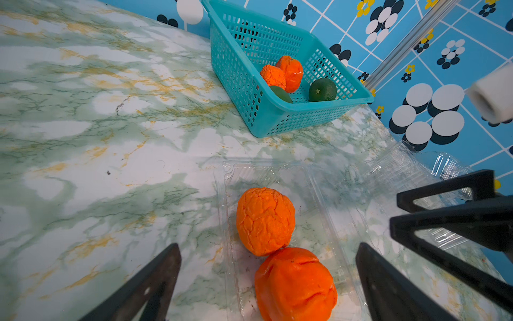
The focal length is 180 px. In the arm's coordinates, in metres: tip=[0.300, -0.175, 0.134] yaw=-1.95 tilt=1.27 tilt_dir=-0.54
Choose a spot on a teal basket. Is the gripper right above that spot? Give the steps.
Teal basket: at (250, 39)
Going straight down, the gripper lands at: (207, 289)
Error right in the image ≈ -0.018 m (measured parallel to the ground, though from here the point appears right of the landing spot)
Error up in the image ≈ 0.429 m
Image right, in the arm's axes = (cos(yaw), sin(yaw)) = (cos(-1.95), sin(-1.95)) = (-0.370, -0.929)
Image up, in the arm's axes = (-sin(yaw), cos(yaw)) = (0.929, -0.370)
Move = error right × image right + error up × image up = -0.018 × (-0.370, -0.929) + 0.429 × (0.929, -0.370) = (0.405, -0.142) m
Target = tip + move = (0.300, -0.175) + (0.405, -0.142) = (0.705, -0.317) m
Distance to move = √(0.405² + (-0.142)²) = 0.429 m
Lined up (within 0.02 m)? 0.429 ≥ 0.02, so no
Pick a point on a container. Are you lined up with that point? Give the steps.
Container: at (239, 175)
Going straight down, the gripper lands at: (207, 289)
Error right in the image ≈ 0.017 m
Error up in the image ≈ 0.131 m
Image right, in the arm's axes = (cos(yaw), sin(yaw)) = (cos(-1.95), sin(-1.95)) = (-0.370, -0.929)
Image up, in the arm's axes = (-sin(yaw), cos(yaw)) = (0.929, -0.370)
Move = error right × image right + error up × image up = 0.017 × (-0.370, -0.929) + 0.131 × (0.929, -0.370) = (0.115, -0.064) m
Target = tip + move = (0.300, -0.175) + (0.115, -0.064) = (0.415, -0.239) m
Distance to move = √(0.115² + (-0.064)²) = 0.132 m
Lined up (within 0.02 m)? 0.132 ≥ 0.02, so no
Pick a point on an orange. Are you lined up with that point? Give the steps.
Orange: at (266, 212)
Going straight down, the gripper lands at: (207, 289)
Error right in the image ≈ 0.034 m
Error up in the image ≈ 0.057 m
Image right, in the arm's axes = (cos(yaw), sin(yaw)) = (cos(-1.95), sin(-1.95)) = (-0.370, -0.929)
Image up, in the arm's axes = (-sin(yaw), cos(yaw)) = (0.929, -0.370)
Move = error right × image right + error up × image up = 0.034 × (-0.370, -0.929) + 0.057 × (0.929, -0.370) = (0.040, -0.053) m
Target = tip + move = (0.300, -0.175) + (0.040, -0.053) = (0.340, -0.228) m
Distance to move = √(0.040² + (-0.053)²) = 0.066 m
Lined up (within 0.02 m)? 0.066 ≥ 0.02, so no
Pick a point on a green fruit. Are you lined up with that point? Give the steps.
Green fruit: at (323, 88)
Going straight down, the gripper lands at: (207, 289)
Error right in the image ≈ 0.189 m
Error up in the image ≈ 0.394 m
Image right, in the arm's axes = (cos(yaw), sin(yaw)) = (cos(-1.95), sin(-1.95)) = (-0.370, -0.929)
Image up, in the arm's axes = (-sin(yaw), cos(yaw)) = (0.929, -0.370)
Move = error right × image right + error up × image up = 0.189 × (-0.370, -0.929) + 0.394 × (0.929, -0.370) = (0.296, -0.321) m
Target = tip + move = (0.300, -0.175) + (0.296, -0.321) = (0.596, -0.496) m
Distance to move = √(0.296² + (-0.321)²) = 0.437 m
Lined up (within 0.02 m)? 0.437 ≥ 0.02, so no
